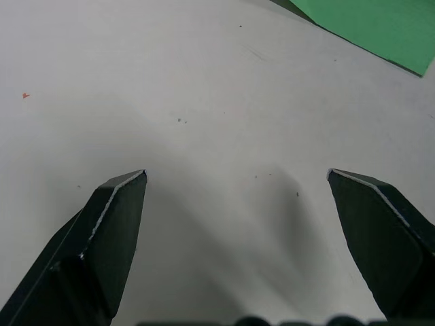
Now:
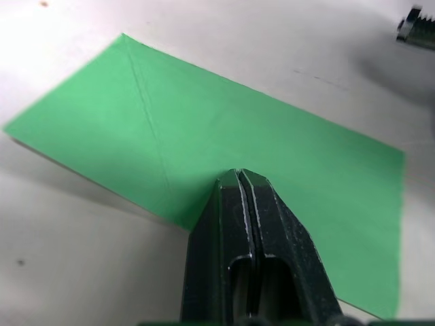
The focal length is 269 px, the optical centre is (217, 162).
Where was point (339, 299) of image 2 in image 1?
[393, 69]
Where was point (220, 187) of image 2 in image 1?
on the gripper
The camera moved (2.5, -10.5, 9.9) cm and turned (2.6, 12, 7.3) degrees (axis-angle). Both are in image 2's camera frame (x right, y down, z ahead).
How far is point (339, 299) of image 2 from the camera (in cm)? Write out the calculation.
Match in image 1: (393, 69)
Lens distortion: small
Without the rotation = (393, 69) rotated by (-2.6, -12, -7.3) degrees = (309, 75)
Disparity in y = 75 − 299 = -224 px
Pixels from centre = 75 − 162 = -87 px
Depth = (focal length × move down − pixels from centre × move ahead) / disparity = (269 × (-10.5) − (-87) × 9.9) / (-224) = (-2824.5 − (-861.3)) / (-224) = -1963.2 / (-224) = 8.8 cm
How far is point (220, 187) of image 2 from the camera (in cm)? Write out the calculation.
Match in image 1: it moves with the camera, so can't triangulate
Estimated depth ≈ 7.5 cm
